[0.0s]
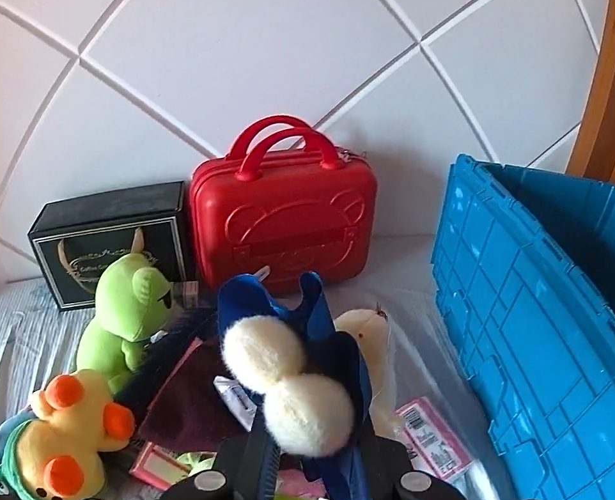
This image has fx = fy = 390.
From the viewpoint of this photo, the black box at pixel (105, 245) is 59.0 cm away.
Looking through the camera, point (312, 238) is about 63.1 cm away.
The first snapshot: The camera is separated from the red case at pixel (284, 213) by 58.8 cm.
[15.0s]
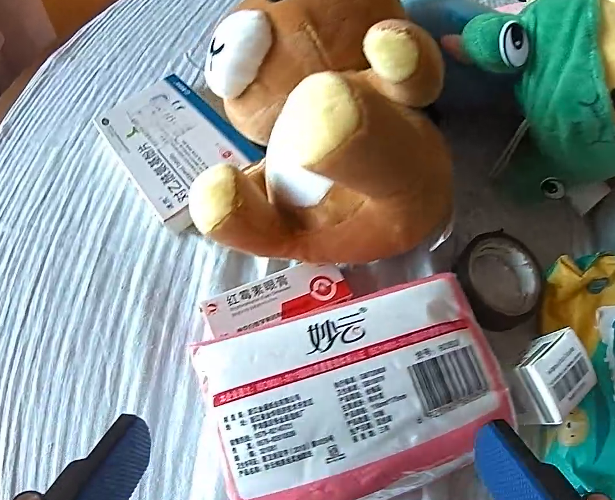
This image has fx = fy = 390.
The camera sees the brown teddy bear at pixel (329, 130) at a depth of 11.3 cm.
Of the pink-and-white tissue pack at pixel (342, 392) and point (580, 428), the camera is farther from point (580, 428).
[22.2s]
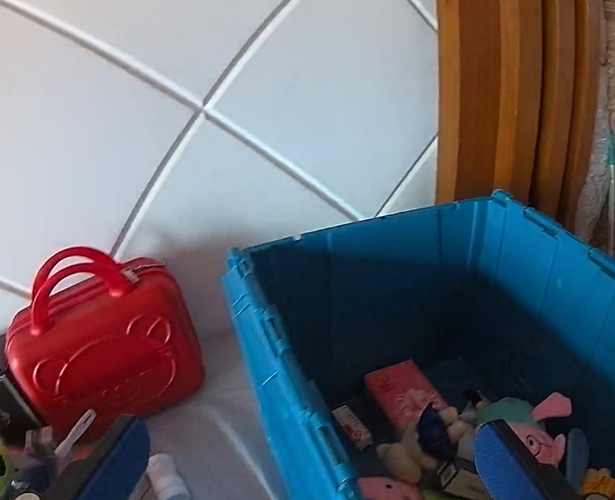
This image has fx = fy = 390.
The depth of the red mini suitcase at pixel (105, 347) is 49.2 cm.
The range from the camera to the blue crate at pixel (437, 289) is 56.8 cm.
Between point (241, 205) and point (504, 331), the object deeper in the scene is point (241, 205).
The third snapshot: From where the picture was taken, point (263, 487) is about 46.1 cm away.
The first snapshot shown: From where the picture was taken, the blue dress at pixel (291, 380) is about 9.6 cm away.
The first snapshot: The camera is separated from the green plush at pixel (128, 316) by 44.1 cm.
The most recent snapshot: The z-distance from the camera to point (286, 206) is 72.5 cm.
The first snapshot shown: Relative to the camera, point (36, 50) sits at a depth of 49.3 cm.
